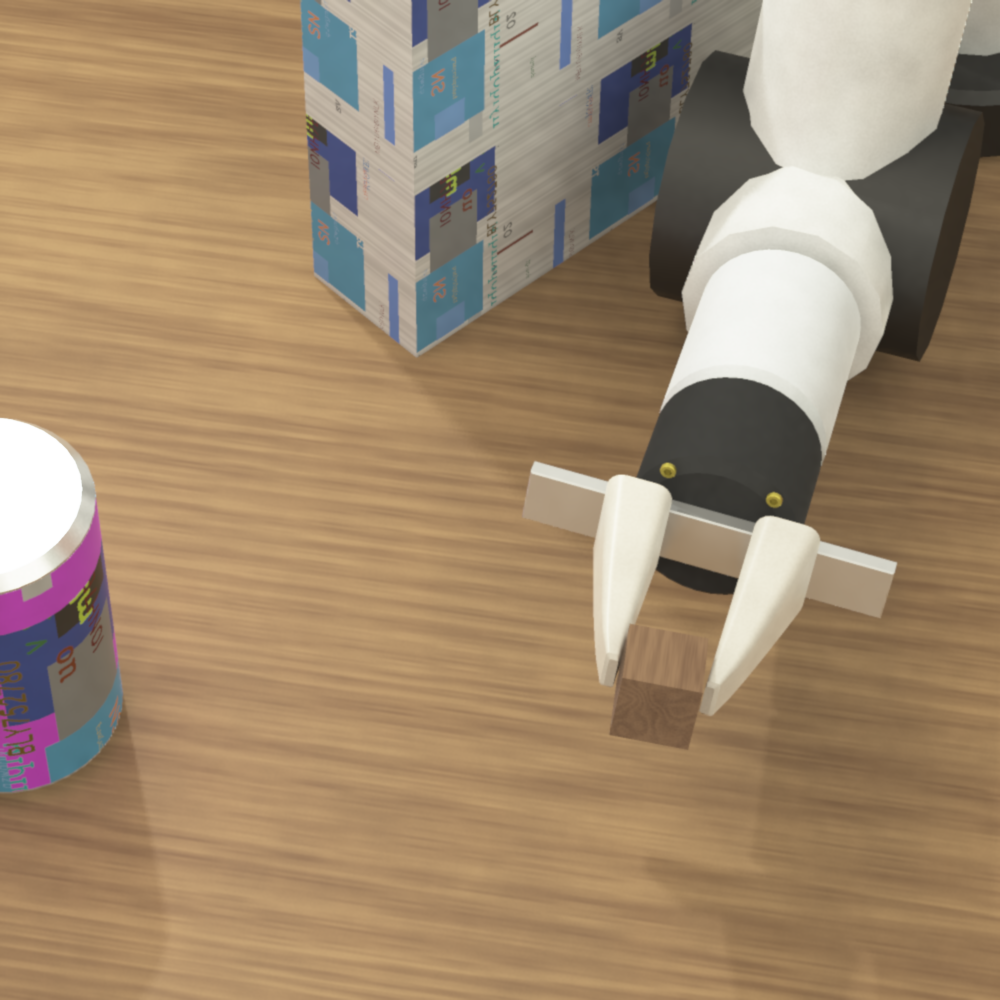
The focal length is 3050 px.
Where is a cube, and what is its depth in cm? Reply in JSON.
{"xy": [659, 686], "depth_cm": 88.7}
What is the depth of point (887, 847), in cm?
99.5
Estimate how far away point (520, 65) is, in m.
1.074
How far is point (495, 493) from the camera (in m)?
1.094
